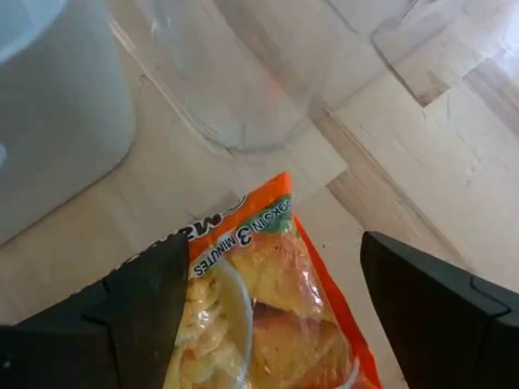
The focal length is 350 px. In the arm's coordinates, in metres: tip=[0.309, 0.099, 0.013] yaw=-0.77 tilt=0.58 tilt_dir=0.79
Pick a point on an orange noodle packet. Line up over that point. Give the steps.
Orange noodle packet: at (254, 291)
Going straight down, the gripper lands at: (284, 254)
Error right in the picture ≈ -0.009 m
Error up in the picture ≈ -0.010 m
Picture right, in the arm's axes = (cos(yaw), sin(yaw)) = (cos(-0.77), sin(-0.77)) = (0.718, -0.696)
Picture up, in the arm's axes = (-sin(yaw), cos(yaw)) = (0.696, 0.718)
Move = error right · picture right + error up · picture up = -0.009 · (0.718, -0.696) + (-0.010) · (0.696, 0.718) = (-0.013, -0.001) m
Target = tip + move = (0.309, 0.099) + (-0.013, -0.001) = (0.296, 0.098) m
Distance to move = √((-0.013)² + (-0.001)²) = 0.013 m
Lined up before moving (within 0.02 m)? 0.013 < 0.02, so yes
